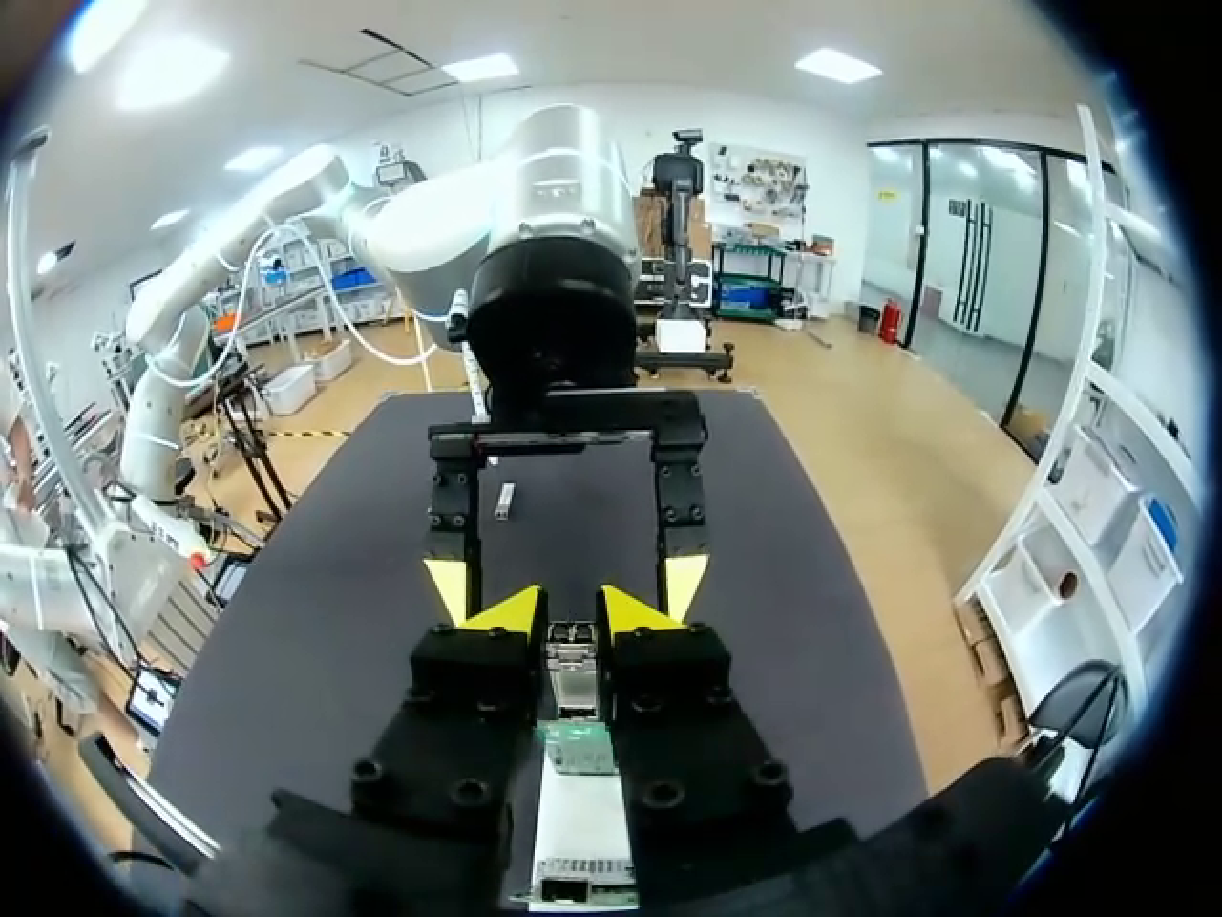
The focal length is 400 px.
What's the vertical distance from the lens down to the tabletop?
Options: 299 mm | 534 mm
299 mm
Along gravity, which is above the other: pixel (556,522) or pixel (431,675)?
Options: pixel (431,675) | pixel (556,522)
pixel (431,675)
